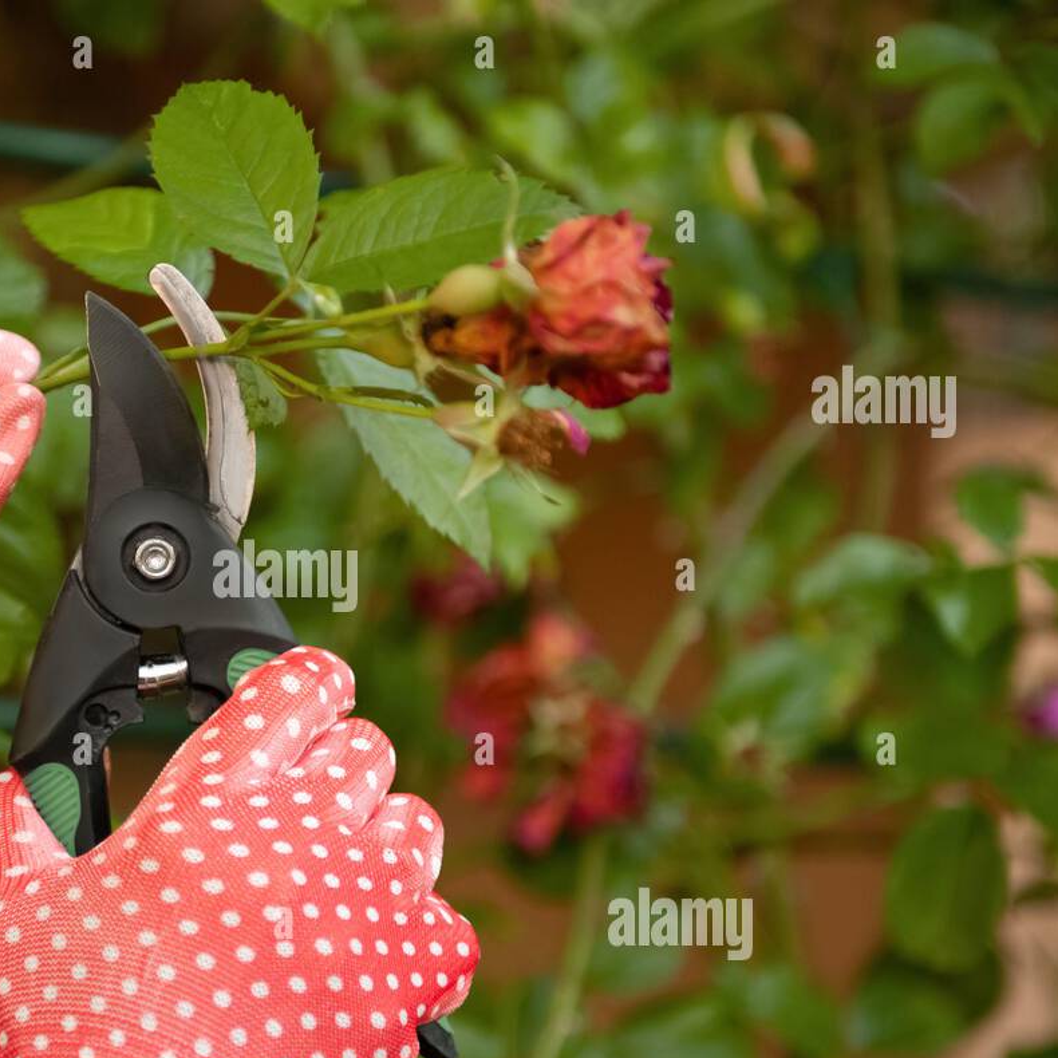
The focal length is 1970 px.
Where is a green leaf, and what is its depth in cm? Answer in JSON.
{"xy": [425, 228], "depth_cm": 46.2}
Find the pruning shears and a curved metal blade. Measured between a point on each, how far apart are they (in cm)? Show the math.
Pruning shears: pixel (152, 576), depth: about 47.1 cm
Curved metal blade: pixel (220, 402), depth: about 48.2 cm
Gap across the image: about 4.6 cm
Depth gap = 48.2 - 47.1 = 1.1 cm
Total distance = sqrt(gap across the image^2 + depth gap^2) = sqrt(4.6^2 + 1.1^2) = 4.7 cm
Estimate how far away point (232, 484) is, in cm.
48.4
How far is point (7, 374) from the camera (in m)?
0.480
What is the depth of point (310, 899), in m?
0.468
